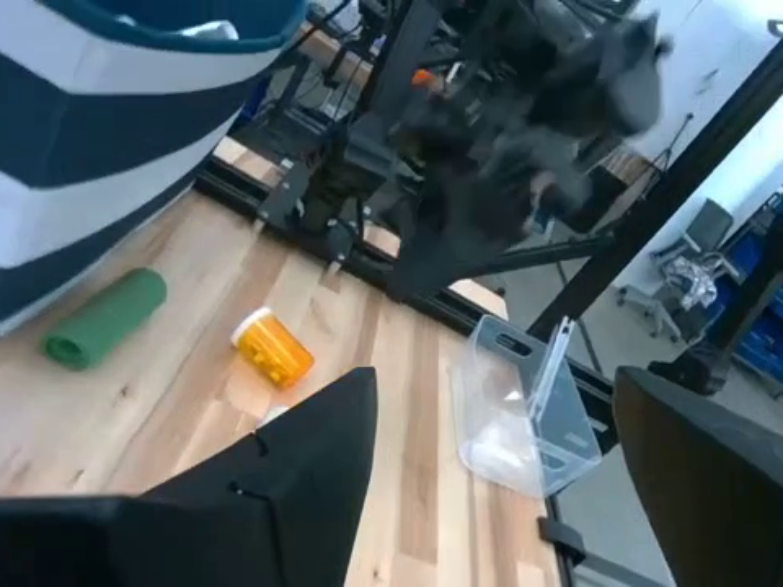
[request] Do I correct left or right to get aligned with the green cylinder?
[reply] Left.
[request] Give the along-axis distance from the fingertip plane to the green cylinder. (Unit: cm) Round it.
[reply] About 24 cm.
